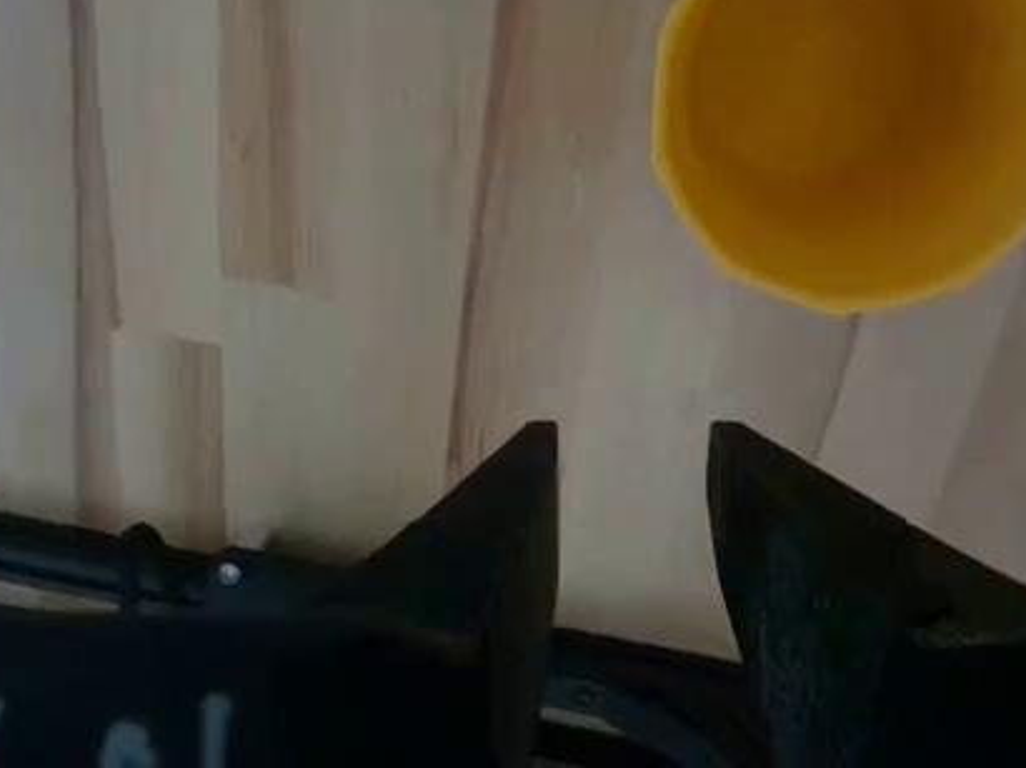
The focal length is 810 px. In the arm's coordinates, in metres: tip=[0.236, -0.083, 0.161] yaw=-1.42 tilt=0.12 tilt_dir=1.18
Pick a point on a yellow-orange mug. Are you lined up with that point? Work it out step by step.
Yellow-orange mug: at (884, 38)
Where the gripper would land: (656, 237)
Gap right in the picture ~ 0.066 m
Gap up in the picture ~ 0.063 m
Picture right, in the arm's axes = (cos(yaw), sin(yaw)) = (cos(-1.42), sin(-1.42)) = (0.150, -0.989)
Picture up, in the arm's axes = (-sin(yaw), cos(yaw)) = (0.989, 0.150)
Move = gap right * picture right + gap up * picture up = 0.066 * (0.150, -0.989) + 0.063 * (0.989, 0.150) = (0.072, -0.056) m
Goal = tip + move = (0.236, -0.083) + (0.072, -0.056) = (0.308, -0.139) m
Distance to move = sqrt(0.072**2 + (-0.056)**2) = 0.091 m
Lined up (within 0.02 m)? 0.091 >= 0.02, so no
